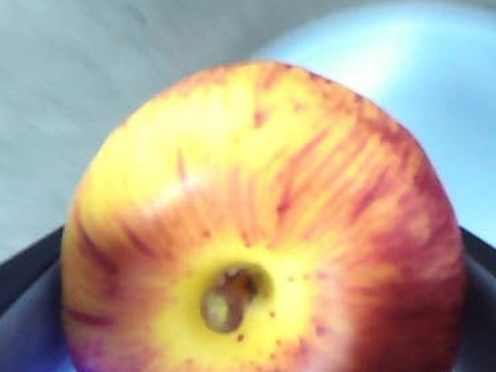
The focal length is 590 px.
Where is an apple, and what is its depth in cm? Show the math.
Position in the image: (262, 227)
Edge pixels: (62, 244), (460, 244)
Size in pixels = 460 − 62 = 398 px
Actual size ≈ 7.2 cm
Distance from the camera = focal length × actual size / size in pixels = 590 × 7.2 / 398 = 10.7 cm
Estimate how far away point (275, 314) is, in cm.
10.0
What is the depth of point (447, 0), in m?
0.26
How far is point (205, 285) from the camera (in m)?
0.10
